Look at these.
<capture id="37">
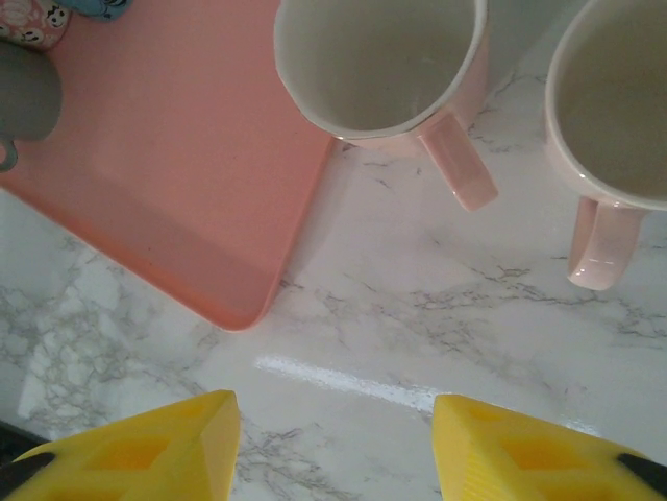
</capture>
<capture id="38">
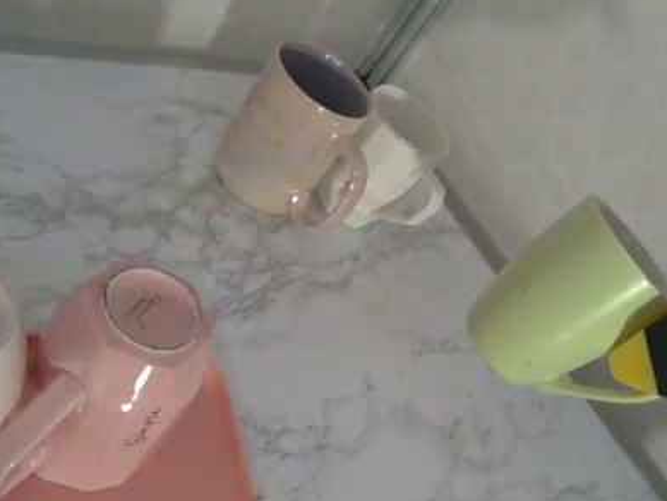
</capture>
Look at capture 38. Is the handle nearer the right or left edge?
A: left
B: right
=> A
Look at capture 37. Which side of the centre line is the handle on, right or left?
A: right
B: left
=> A
